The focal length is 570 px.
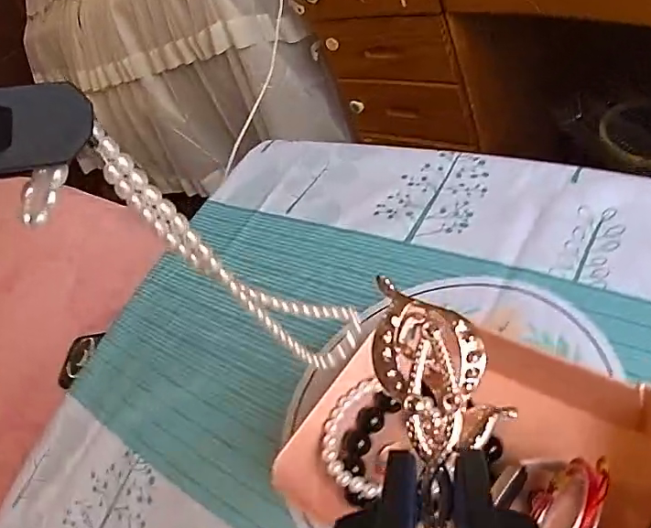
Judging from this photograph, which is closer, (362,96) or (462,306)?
(462,306)

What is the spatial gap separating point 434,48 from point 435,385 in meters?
1.00

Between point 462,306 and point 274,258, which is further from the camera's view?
point 274,258

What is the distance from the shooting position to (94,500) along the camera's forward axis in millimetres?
369

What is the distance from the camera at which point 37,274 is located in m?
0.93

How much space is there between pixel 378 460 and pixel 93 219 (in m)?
0.84

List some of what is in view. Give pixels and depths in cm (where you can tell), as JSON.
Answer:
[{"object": "gold rhinestone hairpin", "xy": [430, 367], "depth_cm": 12.4}, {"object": "pink tray", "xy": [650, 477], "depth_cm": 22.3}, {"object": "black-and-pearl bracelet", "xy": [352, 440]}, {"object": "white pearl necklace", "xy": [183, 239]}]

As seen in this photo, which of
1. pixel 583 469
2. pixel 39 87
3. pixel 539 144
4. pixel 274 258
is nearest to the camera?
pixel 39 87

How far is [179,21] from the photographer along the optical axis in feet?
4.09

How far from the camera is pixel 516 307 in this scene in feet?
1.08

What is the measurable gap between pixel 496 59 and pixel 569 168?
0.75 metres

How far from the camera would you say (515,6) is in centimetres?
81.8

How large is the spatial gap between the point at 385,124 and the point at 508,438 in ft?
3.52

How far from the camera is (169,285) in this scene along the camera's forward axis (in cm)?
49.4

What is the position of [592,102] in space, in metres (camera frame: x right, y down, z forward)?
(0.571, -0.371, 1.099)

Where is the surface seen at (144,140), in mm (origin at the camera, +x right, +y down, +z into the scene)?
(-604, -408, 1751)

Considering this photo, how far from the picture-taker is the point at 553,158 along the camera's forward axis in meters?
1.24

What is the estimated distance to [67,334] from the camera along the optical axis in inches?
30.44
